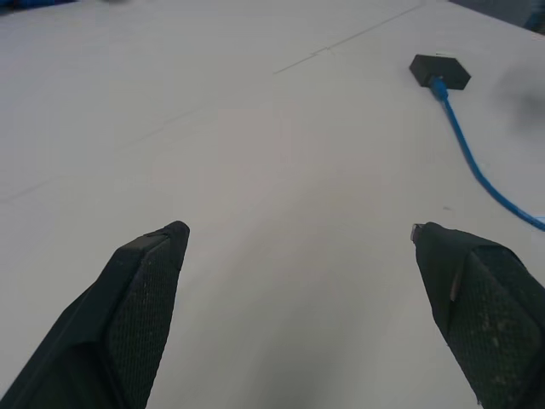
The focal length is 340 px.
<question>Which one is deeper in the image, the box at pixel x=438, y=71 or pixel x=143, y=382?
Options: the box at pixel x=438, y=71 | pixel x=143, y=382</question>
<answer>the box at pixel x=438, y=71</answer>
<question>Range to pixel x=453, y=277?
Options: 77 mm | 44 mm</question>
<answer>77 mm</answer>
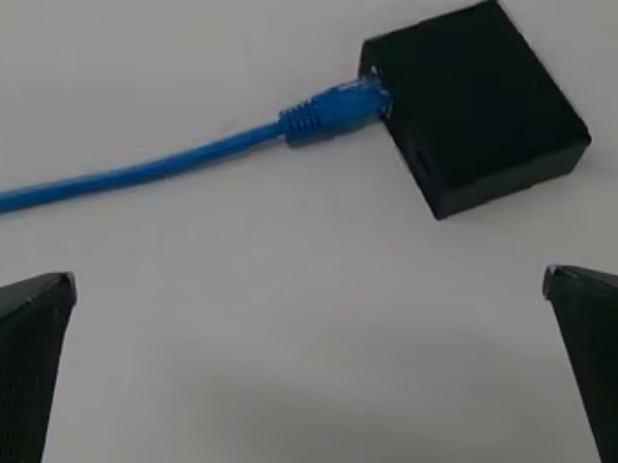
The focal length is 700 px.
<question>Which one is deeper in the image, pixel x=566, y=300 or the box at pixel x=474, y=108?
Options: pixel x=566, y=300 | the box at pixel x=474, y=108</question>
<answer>the box at pixel x=474, y=108</answer>
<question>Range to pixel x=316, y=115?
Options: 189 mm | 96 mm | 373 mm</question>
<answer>189 mm</answer>
